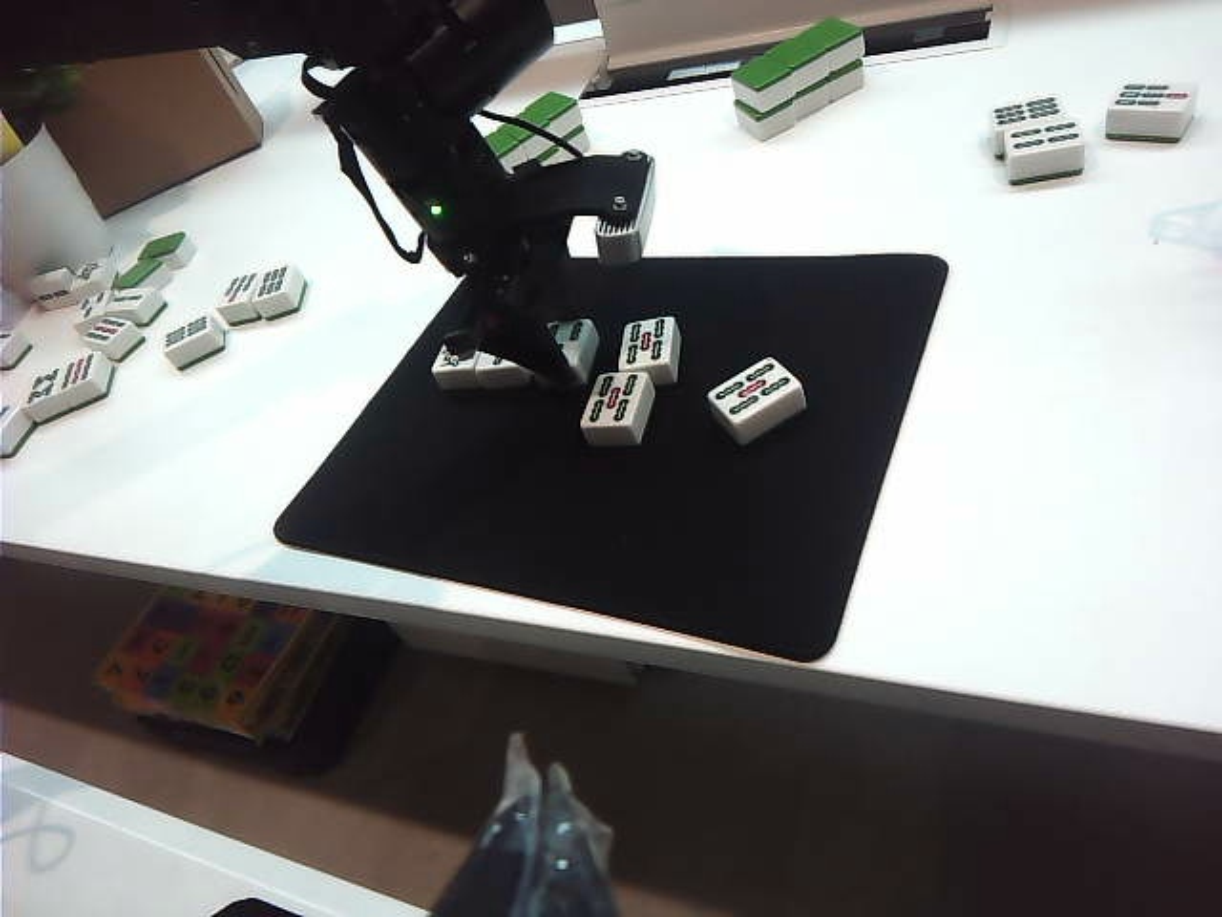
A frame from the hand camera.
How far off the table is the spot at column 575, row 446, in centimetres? 0.0 cm.
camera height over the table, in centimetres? 35.3 cm.
